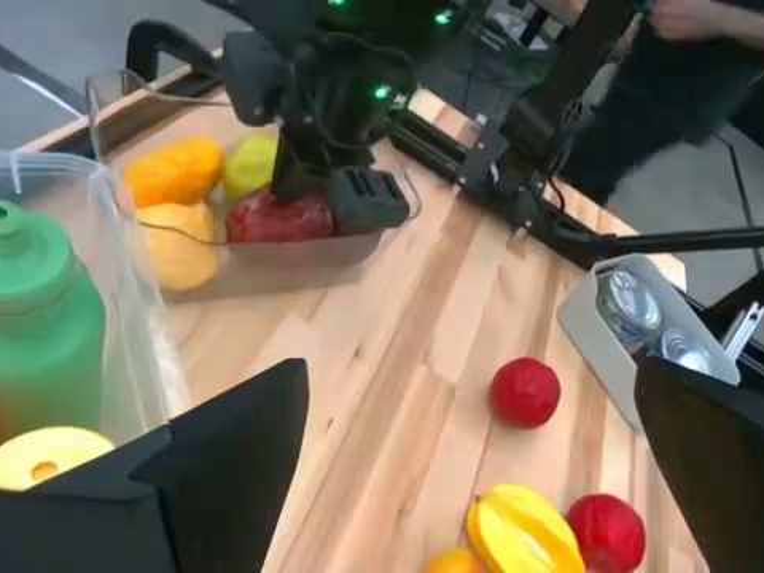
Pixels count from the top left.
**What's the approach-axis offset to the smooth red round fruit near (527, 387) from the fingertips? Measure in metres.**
0.324 metres

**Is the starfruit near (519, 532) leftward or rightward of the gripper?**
Right

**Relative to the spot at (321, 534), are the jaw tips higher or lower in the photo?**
Higher

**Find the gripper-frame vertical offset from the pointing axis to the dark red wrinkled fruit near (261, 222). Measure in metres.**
0.040 metres down

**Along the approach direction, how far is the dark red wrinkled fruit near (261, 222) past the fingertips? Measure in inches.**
13.4 inches

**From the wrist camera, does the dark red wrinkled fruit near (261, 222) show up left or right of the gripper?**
Left

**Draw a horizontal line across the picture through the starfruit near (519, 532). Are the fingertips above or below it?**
Above

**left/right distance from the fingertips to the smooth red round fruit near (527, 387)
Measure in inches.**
3.0 inches to the right

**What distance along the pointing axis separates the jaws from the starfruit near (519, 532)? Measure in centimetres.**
21.2 centimetres

